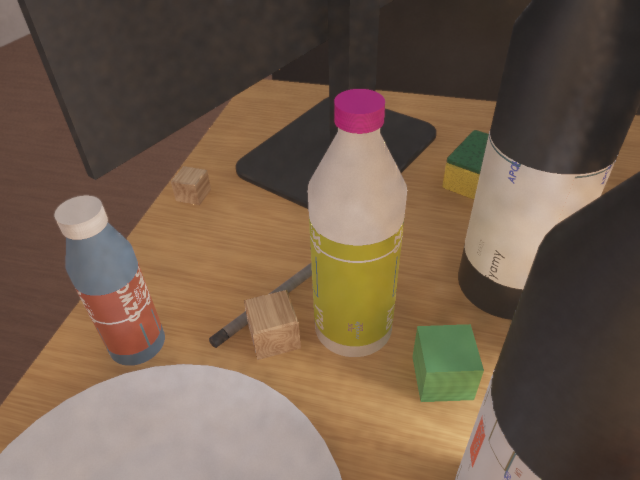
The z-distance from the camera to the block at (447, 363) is 380 mm.
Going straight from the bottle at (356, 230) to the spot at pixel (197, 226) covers 267 mm.
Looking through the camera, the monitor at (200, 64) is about 405 mm away.
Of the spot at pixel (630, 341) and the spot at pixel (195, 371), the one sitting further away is the spot at pixel (195, 371).
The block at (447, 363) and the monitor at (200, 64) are 290 mm apart.
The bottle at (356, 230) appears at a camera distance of 337 mm.
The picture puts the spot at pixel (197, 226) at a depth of 557 mm.
